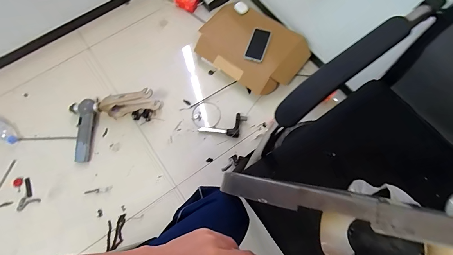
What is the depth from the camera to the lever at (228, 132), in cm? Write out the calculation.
Edge pixels: (202, 132), (244, 115)
Physical span across the line of sight ≈ 18.5 cm
Apparent span = sqrt((244 - 202)^2 + (132 - 115)^2) = 45 px
Focal length ≈ 270 px
Distance = focal length * physical span / apparent span = 270 * 18.5 / 45 = 111.0 cm
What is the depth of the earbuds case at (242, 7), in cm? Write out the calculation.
Edge pixels: (236, 2), (245, 13)
Physical span across the line of sight ≈ 6.4 cm
Apparent span = sqrt((245 - 236)^2 + (13 - 2)^2) = 14 px
Distance = focal length * physical span / apparent span = 270 * 6.4 / 14 = 123.4 cm
